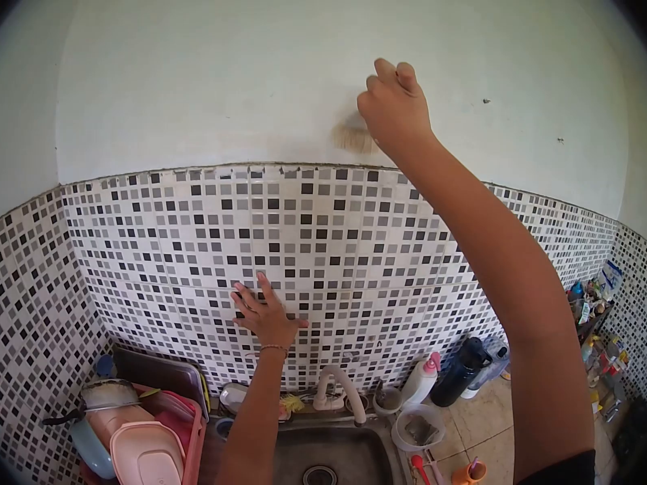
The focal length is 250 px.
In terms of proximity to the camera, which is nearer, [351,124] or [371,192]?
[351,124]

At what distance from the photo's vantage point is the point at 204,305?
501 mm

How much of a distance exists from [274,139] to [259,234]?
0.17 meters

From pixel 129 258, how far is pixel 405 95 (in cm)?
60.1

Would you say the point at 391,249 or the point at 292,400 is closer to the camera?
the point at 391,249

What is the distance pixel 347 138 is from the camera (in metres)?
0.40

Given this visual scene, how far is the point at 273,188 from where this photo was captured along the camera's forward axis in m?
0.41

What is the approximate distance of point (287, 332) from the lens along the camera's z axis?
18.64 inches

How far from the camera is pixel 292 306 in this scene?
52.0 cm

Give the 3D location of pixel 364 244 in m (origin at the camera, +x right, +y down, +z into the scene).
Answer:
(0.078, 0.004, 0.475)

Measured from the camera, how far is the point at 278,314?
0.49m

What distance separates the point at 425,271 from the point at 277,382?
1.251 feet

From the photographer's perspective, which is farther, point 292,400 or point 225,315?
point 292,400

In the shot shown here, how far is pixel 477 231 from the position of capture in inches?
7.63

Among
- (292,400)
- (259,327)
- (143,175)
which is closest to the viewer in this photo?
(143,175)

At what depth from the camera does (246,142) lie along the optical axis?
387 millimetres

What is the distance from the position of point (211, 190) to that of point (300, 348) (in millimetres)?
429

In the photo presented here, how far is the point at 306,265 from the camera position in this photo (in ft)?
1.57

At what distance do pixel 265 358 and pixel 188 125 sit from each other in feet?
1.45

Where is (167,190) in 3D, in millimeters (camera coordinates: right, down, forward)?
(-288, -97, 388)

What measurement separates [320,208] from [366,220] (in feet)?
0.29

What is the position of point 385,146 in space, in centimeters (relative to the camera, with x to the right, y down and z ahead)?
(7.0, -10.8, 25.9)

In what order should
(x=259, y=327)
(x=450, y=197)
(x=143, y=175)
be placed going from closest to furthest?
(x=450, y=197) → (x=143, y=175) → (x=259, y=327)
